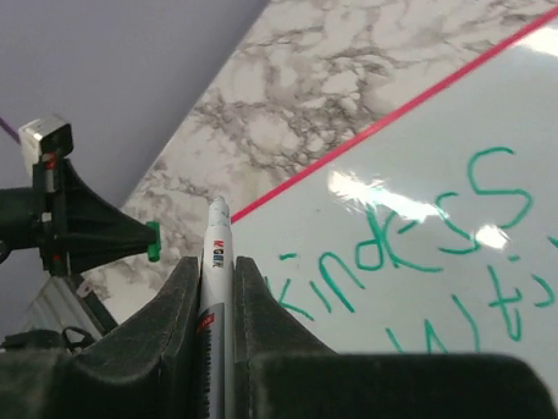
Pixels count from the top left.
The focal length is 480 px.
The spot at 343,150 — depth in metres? 0.377
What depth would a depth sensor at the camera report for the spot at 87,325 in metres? 0.718
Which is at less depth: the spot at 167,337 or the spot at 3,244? spot at 167,337
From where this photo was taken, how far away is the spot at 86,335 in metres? 0.694
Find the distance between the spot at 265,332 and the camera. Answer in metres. 0.086
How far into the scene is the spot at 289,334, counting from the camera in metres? 0.086
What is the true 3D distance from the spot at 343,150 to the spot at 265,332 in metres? 0.303
